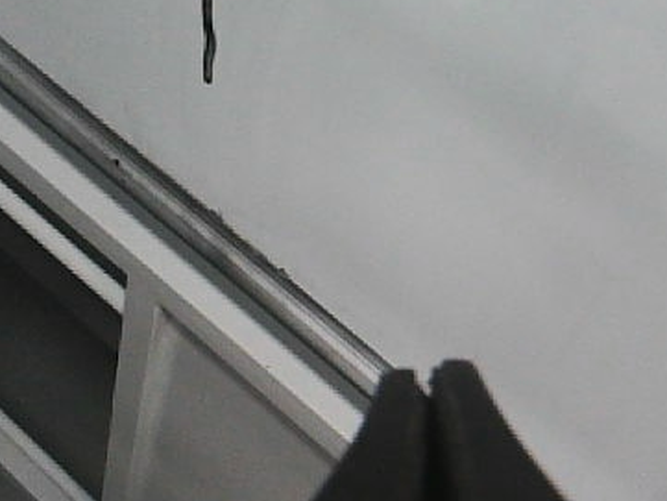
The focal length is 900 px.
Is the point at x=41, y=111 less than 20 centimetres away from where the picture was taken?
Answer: no
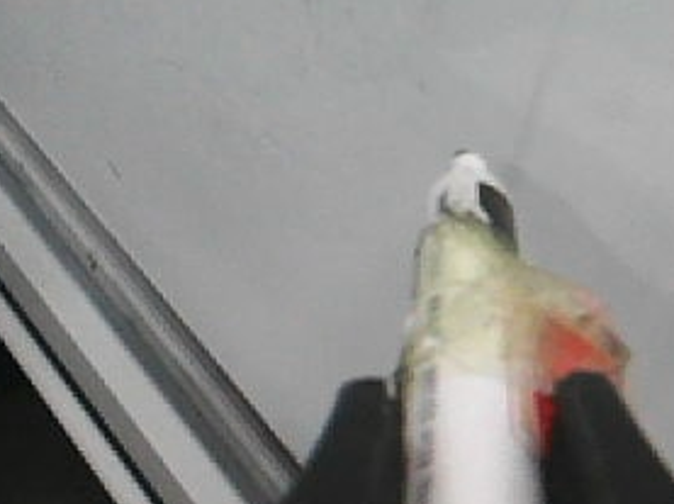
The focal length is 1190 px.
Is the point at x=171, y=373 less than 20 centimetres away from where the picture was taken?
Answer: no
